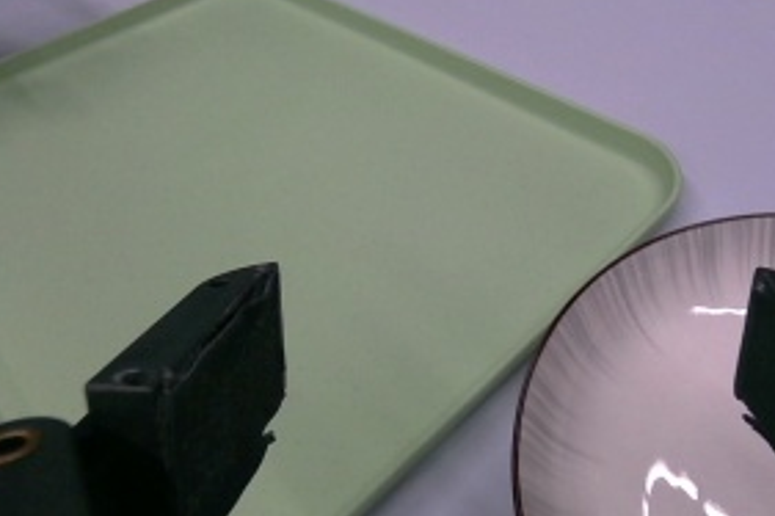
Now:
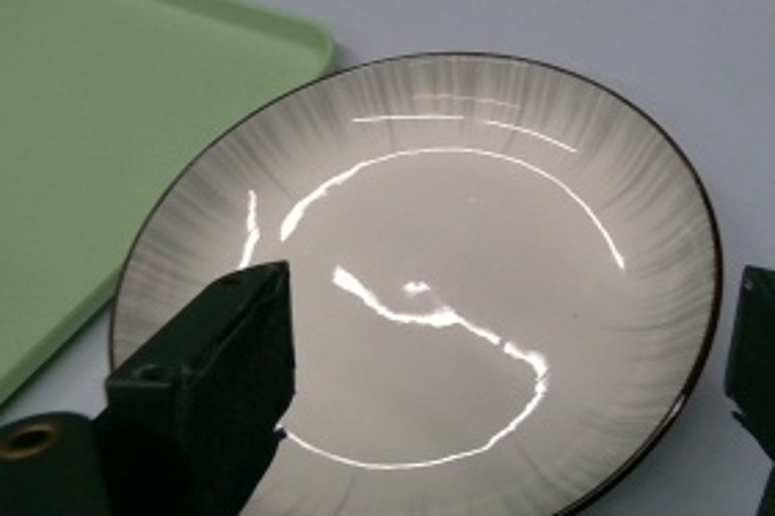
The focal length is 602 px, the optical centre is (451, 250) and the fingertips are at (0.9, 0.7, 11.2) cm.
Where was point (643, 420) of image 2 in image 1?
out of view
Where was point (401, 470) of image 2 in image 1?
out of view
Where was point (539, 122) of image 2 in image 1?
out of view
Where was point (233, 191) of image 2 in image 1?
[601, 335]
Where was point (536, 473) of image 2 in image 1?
out of view
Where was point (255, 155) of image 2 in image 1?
[627, 297]
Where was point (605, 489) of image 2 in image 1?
out of view
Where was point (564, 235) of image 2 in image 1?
out of view
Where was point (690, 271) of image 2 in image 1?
out of view
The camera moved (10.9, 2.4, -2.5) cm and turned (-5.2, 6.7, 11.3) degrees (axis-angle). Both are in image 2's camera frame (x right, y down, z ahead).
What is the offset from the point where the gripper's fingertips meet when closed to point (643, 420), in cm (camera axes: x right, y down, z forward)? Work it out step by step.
In image 1: out of view, so can't triangulate
Depth: about 15.2 cm
Right of the camera = (x - centre x) * depth / focal length = (643 - 451) * 15.2 / 602 = 4.8 cm
Down from the camera = (y - centre y) * depth / focal length = (420 - 250) * 15.2 / 602 = 4.3 cm
From the fingertips = (right, down, depth) - fingertips = (4.8, 4.3, 15.2) - (0.9, 0.7, 11.2) = (3.9, 3.6, 4.0) cm
Between the fingers? no
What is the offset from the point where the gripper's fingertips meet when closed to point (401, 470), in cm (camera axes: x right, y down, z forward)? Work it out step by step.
In image 1: out of view, so can't triangulate
Depth: about 16.9 cm
Right of the camera = (x - centre x) * depth / focal length = (401 - 451) * 16.9 / 602 = -1.4 cm
Down from the camera = (y - centre y) * depth / focal length = (470 - 250) * 16.9 / 602 = 6.2 cm
From the fingertips = (right, down, depth) - fingertips = (-1.4, 6.2, 16.9) - (0.9, 0.7, 11.2) = (-2.3, 5.5, 5.7) cm
Between the fingers? no
